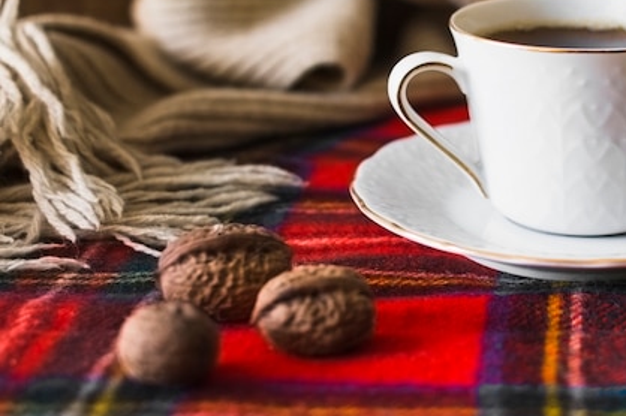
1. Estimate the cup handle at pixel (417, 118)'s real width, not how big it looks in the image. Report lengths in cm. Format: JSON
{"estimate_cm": 2.2}
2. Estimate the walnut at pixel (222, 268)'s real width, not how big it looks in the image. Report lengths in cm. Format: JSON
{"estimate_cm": 3.8}
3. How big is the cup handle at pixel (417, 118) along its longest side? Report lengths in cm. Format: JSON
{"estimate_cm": 5.0}
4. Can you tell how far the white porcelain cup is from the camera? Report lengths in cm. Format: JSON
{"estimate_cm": 55.5}
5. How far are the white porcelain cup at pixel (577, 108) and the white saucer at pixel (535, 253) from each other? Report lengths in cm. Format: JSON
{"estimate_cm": 4.5}
